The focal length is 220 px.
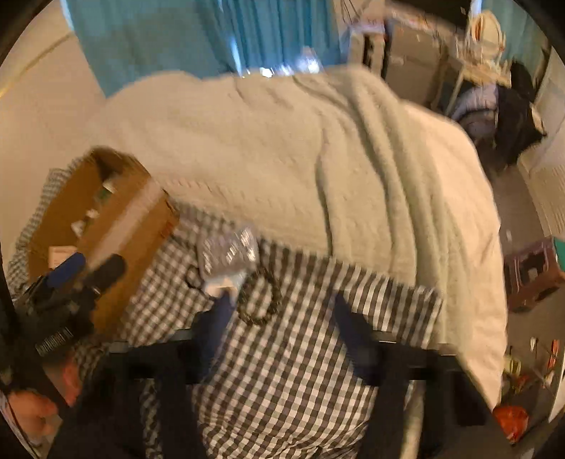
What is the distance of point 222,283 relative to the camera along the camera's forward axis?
0.301 m

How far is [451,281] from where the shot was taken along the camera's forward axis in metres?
0.239

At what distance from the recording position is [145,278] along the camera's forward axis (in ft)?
0.985

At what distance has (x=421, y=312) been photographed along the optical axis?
0.755ft

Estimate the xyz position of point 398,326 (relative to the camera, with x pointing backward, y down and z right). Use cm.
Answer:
(-24.2, 12.7, 15.4)

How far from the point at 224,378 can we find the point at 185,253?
20.0 centimetres

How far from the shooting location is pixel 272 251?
311 mm

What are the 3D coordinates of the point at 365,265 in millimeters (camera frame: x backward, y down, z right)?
(-289, 50, 117)

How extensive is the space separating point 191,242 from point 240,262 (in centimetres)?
8.8

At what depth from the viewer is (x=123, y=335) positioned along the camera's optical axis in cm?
25.2

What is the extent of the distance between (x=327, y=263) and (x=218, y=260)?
15.6 centimetres

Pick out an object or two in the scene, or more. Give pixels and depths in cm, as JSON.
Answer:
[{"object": "blister pack", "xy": [229, 250], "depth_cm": 31.5}]

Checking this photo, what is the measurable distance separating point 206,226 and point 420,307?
33.0 cm

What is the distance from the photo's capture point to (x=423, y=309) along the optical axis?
0.755 ft

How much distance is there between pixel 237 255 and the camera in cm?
31.3

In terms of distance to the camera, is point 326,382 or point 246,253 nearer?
point 326,382
